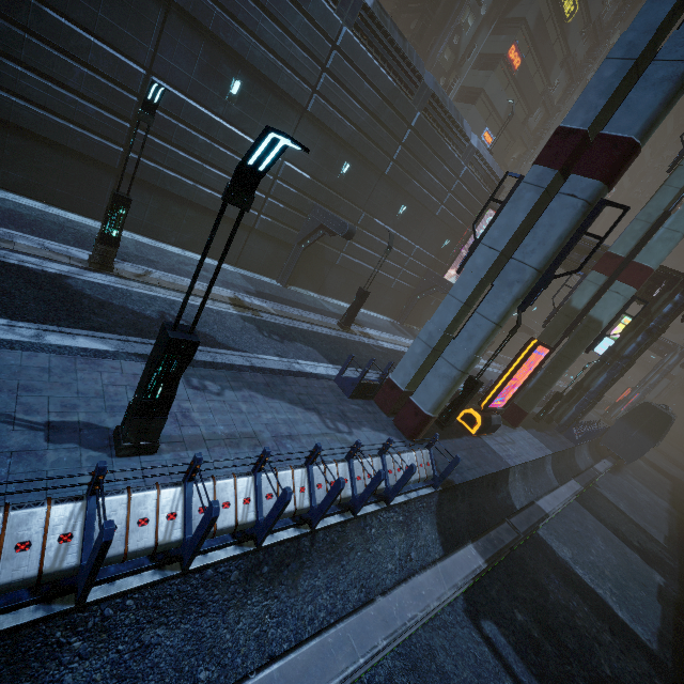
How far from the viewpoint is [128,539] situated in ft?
14.6

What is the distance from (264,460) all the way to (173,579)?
1.98 meters

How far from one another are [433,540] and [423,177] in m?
20.4

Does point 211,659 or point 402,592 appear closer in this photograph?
point 211,659

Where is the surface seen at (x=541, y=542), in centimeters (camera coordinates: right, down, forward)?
(734, 738, 1259)

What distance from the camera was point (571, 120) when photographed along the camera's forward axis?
9.45 meters

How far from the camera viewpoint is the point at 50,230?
37.5 ft

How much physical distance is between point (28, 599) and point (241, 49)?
17232 mm

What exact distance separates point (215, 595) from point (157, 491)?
1.92 meters

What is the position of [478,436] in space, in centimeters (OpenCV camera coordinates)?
(613, 425, 1538)

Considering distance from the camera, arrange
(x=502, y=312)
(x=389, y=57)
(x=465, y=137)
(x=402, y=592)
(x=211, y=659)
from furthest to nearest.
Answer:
1. (x=465, y=137)
2. (x=389, y=57)
3. (x=502, y=312)
4. (x=402, y=592)
5. (x=211, y=659)

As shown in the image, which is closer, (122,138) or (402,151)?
(122,138)

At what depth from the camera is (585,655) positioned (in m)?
8.91

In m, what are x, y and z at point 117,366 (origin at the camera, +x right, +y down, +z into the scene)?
(-5.02, 0.54, 7.63)

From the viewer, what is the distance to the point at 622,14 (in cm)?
3734

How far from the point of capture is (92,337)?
316 inches

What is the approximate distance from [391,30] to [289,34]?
227 inches

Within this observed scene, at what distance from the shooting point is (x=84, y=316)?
852 cm

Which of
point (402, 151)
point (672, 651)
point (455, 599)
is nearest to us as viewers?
point (455, 599)

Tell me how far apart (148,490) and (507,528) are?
420 inches

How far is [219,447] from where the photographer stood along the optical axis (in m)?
7.14

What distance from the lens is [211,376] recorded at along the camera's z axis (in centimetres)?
905

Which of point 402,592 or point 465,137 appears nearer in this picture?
point 402,592
